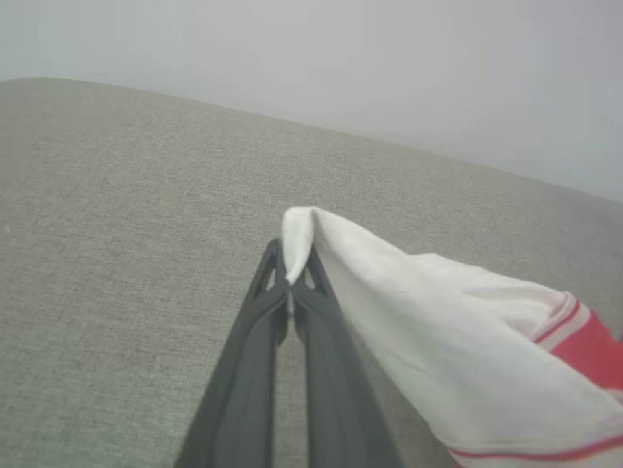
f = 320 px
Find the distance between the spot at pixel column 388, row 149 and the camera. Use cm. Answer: 40.1 cm
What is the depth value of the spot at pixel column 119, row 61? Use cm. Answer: 52.3 cm
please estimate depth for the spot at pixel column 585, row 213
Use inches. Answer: 14.9 in
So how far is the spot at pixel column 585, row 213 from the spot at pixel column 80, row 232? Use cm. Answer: 51.2 cm
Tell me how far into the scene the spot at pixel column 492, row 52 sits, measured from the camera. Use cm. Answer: 49.4 cm
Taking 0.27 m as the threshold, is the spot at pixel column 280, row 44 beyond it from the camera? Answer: Yep
